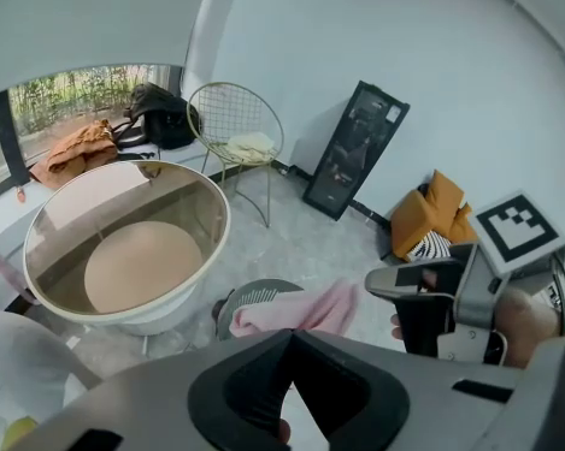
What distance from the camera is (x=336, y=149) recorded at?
1299mm

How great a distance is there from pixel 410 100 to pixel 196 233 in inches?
73.29

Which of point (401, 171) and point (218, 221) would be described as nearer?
point (218, 221)

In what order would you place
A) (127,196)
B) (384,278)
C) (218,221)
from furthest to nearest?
1. (127,196)
2. (218,221)
3. (384,278)

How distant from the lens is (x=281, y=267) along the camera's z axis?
997 millimetres

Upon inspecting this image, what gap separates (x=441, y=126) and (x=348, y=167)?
3.182ft

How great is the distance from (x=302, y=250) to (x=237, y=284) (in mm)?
489

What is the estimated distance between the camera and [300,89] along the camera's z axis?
1495 millimetres

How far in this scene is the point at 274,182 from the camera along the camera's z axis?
169.3 cm

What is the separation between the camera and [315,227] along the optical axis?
54.25 inches

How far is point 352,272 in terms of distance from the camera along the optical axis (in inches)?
45.56

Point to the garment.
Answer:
(295, 310)

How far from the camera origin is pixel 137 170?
0.594 metres

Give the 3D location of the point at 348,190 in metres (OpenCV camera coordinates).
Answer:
(0.529, -0.287, 1.414)

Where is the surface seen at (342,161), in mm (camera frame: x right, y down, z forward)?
(453, -492, 1326)

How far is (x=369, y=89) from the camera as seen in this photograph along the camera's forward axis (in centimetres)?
101.1

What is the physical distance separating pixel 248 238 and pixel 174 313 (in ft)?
2.048

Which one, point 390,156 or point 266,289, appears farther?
point 390,156
